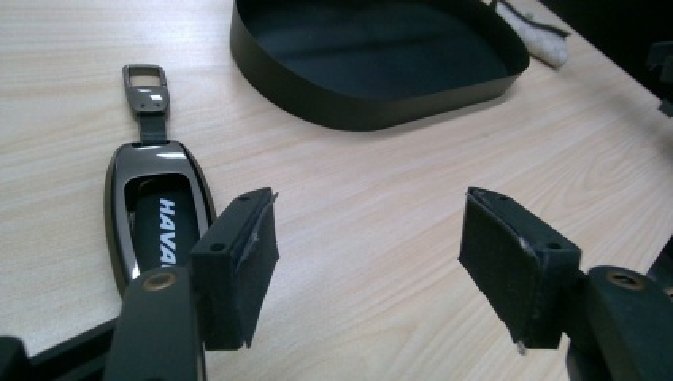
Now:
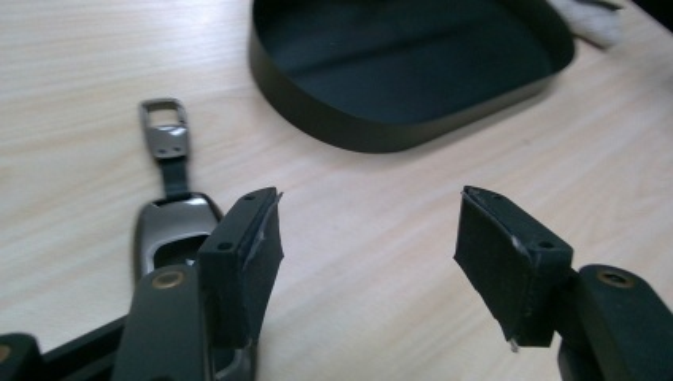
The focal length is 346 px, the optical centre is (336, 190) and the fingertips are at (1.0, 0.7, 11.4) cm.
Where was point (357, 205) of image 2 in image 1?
[325, 172]
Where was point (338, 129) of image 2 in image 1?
[315, 104]
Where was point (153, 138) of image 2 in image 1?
[133, 97]
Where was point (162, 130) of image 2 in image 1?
[143, 93]
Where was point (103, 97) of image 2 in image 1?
[88, 59]
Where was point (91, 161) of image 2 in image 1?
[71, 110]
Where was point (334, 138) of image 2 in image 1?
[308, 114]
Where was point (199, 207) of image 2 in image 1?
[175, 152]
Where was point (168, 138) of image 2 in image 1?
[148, 99]
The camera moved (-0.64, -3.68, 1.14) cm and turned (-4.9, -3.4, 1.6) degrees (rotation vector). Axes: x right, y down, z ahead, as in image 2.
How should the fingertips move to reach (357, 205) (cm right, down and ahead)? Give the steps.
Match in image 1: (325, 172)
Lens distortion: small
Without the rotation = (325, 172) rotated by (4.9, 3.4, -1.6) degrees = (345, 142)
Shift in y = 142 - 205 = -63 px
Pixels from centre = 142 - 190 = -48 px
Depth = (focal length * move down - pixels from centre * move ahead) / shift = (346 * (-3.68) - (-48) * 1.14) / (-63) = (-1273.28 - (-54.72)) / (-63) = -1218.56 / (-63) = 19.3 cm
Right of the camera = (x - centre x) * depth / focal length = (357 - 336) * 19.3 / 346 = 1.2 cm
Down from the camera = (y - centre y) * depth / focal length = (205 - 190) * 19.3 / 346 = 0.8 cm
From the fingertips = (right, down, depth) - fingertips = (1.2, 0.8, 19.3) - (1.0, 0.7, 11.4) = (0.2, 0.1, 7.9) cm
Would closing now pinch that exact spot? no
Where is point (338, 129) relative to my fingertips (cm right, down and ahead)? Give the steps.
Match in image 1: (315, 104)
Lens distortion: small
Without the rotation = (315, 104) rotated by (4.9, 3.4, -1.6) degrees = (332, 72)
Shift in y = 72 - 129 = -57 px
Pixels from centre = 72 - 190 = -118 px
Depth = (focal length * move down - pixels from centre * move ahead) / shift = (346 * (-3.68) - (-118) * 1.14) / (-57) = (-1273.28 - (-134.52)) / (-57) = -1138.76 / (-57) = 20.0 cm
Right of the camera = (x - centre x) * depth / focal length = (338 - 336) * 20.0 / 346 = 0.1 cm
Down from the camera = (y - centre y) * depth / focal length = (129 - 190) * 20.0 / 346 = -3.5 cm
From the fingertips = (right, down, depth) - fingertips = (0.1, -3.5, 20.0) - (1.0, 0.7, 11.4) = (-0.9, -4.2, 8.6) cm
Would closing now pinch that exact spot? no
